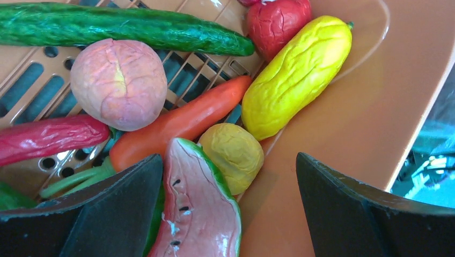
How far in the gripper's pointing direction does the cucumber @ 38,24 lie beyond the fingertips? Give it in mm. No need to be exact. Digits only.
67
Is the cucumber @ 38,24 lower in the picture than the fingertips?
no
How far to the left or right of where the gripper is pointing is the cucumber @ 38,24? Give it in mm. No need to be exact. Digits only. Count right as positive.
-122
